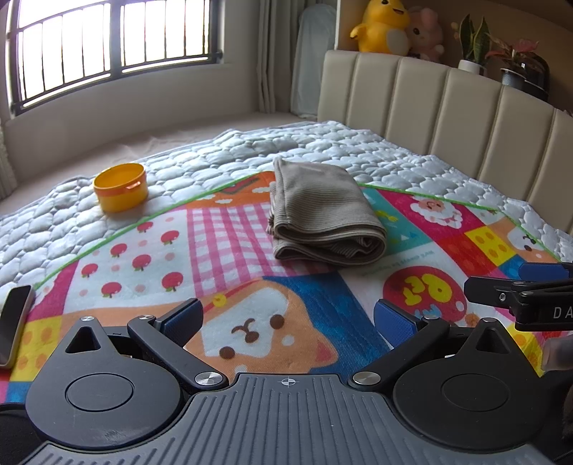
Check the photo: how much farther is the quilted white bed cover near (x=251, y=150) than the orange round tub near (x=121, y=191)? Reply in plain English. The depth gap between the orange round tub near (x=121, y=191) and the farther quilted white bed cover near (x=251, y=150) is 26.7 centimeters.
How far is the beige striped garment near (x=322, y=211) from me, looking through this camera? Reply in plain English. The beige striped garment near (x=322, y=211) has a depth from the camera of 37.0 centimeters.
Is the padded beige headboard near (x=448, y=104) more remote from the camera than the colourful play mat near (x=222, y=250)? Yes
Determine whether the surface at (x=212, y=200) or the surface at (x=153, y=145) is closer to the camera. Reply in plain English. Comparing how far the surface at (x=212, y=200) and the surface at (x=153, y=145) are from the camera, the nearer is the surface at (x=212, y=200).
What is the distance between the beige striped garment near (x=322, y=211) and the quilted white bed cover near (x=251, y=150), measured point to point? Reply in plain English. Straight-line distance, the beige striped garment near (x=322, y=211) to the quilted white bed cover near (x=251, y=150): 41.0 centimeters.
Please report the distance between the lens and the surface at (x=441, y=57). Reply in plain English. In this image, the depth of the surface at (x=441, y=57) is roughly 91.3 centimeters.
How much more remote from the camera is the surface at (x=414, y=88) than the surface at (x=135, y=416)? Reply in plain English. The depth of the surface at (x=414, y=88) exceeds that of the surface at (x=135, y=416) by 67.6 centimeters.
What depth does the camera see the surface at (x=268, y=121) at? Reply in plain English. In camera coordinates, the surface at (x=268, y=121) has a depth of 147.1 centimeters.
